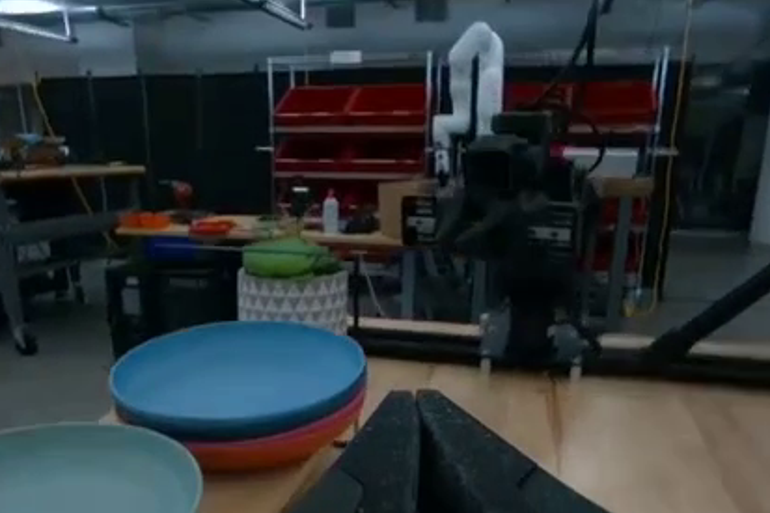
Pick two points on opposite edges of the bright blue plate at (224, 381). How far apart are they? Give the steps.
Physical size ~ 19.7 cm
Opposite edges: (110, 380), (364, 380)
Size in the image = 364 - 110 = 254 px
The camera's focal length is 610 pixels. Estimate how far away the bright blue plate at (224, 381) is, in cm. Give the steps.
Distance from the camera = focal length * physical size / size in the image = 610 * 19.7 / 254 = 47.3 cm
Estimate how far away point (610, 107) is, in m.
3.400
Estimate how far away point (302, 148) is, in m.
3.622
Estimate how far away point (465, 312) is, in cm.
330.7
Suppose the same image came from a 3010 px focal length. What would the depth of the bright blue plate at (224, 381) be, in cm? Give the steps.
Distance from the camera = focal length * physical size / size in the image = 3010 * 19.7 / 254 = 233.5 cm
